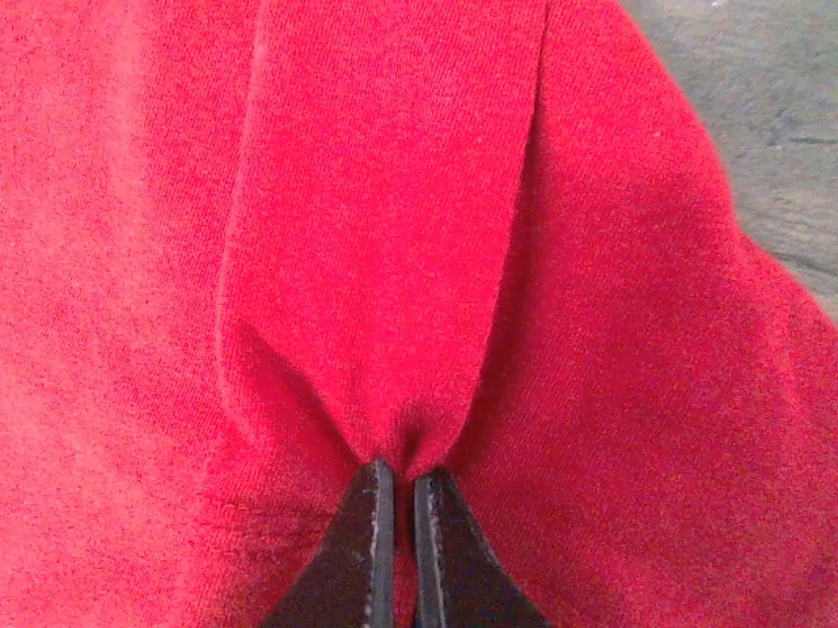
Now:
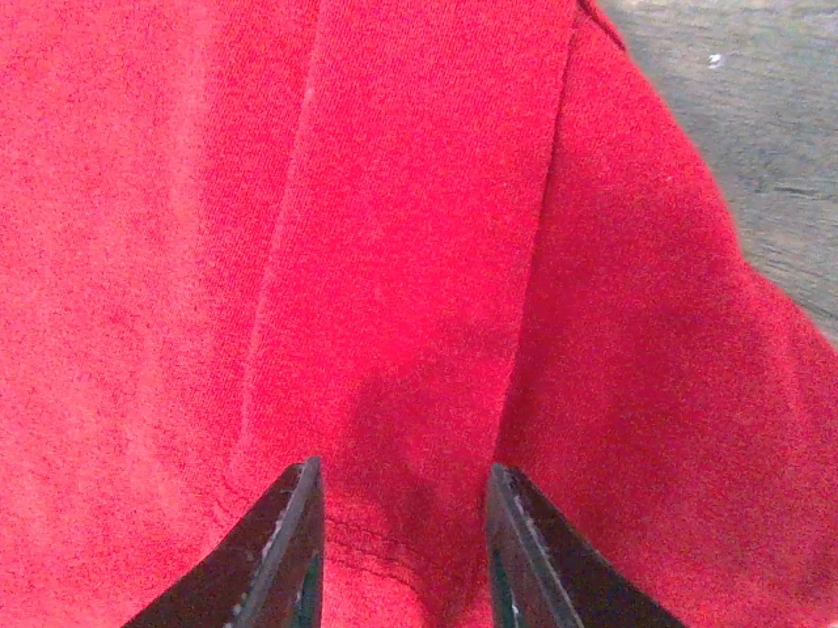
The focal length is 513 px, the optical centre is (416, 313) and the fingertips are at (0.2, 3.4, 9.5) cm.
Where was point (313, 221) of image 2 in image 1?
[267, 199]
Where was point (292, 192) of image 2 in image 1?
[245, 168]
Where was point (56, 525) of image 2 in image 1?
[3, 545]
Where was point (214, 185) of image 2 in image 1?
[156, 163]
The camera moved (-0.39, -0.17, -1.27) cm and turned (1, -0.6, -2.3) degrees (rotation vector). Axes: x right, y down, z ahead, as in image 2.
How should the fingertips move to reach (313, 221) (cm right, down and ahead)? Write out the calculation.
In image 1: (267, 199)
Lens distortion: small
Without the rotation = (267, 199) rotated by (-1, 0.6, 2.3) degrees = (278, 203)
Disparity in x = 278 - 313 = -35 px
Pixels from centre = 278 - 416 = -138 px
Depth = (focal length · move right - pixels from centre · move ahead) / disparity = (513 · (-0.39) - (-138) · (-1.27)) / (-35) = (-200.07 - 175.26) / (-35) = -375.33 / (-35) = 10.7 cm
Right of the camera = (x - centre x) · depth / focal length = (313 - 416) · 10.7 / 513 = -2.1 cm
Down from the camera = (y - centre y) · depth / focal length = (221 - 313) · 10.7 / 513 = -1.9 cm
From the fingertips = (right, down, depth) - fingertips = (-2.1, -1.9, 10.7) - (0.2, 3.4, 9.5) = (-2.3, -5.3, 1.2) cm
Between the fingers? no
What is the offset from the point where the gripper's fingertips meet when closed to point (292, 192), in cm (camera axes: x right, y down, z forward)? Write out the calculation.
In image 1: (245, 168)
Lens distortion: small
Without the rotation = (245, 168) rotated by (-1, 0.6, 2.3) degrees = (257, 172)
Disparity in x = 257 - 292 = -35 px
Pixels from centre = 257 - 416 = -159 px
Depth = (focal length · move right - pixels from centre · move ahead) / disparity = (513 · (-0.39) - (-159) · (-1.27)) / (-35) = (-200.07 - 201.93) / (-35) = -402 / (-35) = 11.5 cm
Right of the camera = (x - centre x) · depth / focal length = (292 - 416) · 11.5 / 513 = -2.8 cm
Down from the camera = (y - centre y) · depth / focal length = (192 - 313) · 11.5 / 513 = -2.7 cm
From the fingertips = (right, down, depth) - fingertips = (-2.8, -2.7, 11.5) - (0.2, 3.4, 9.5) = (-3.0, -6.1, 2.0) cm
Between the fingers? no
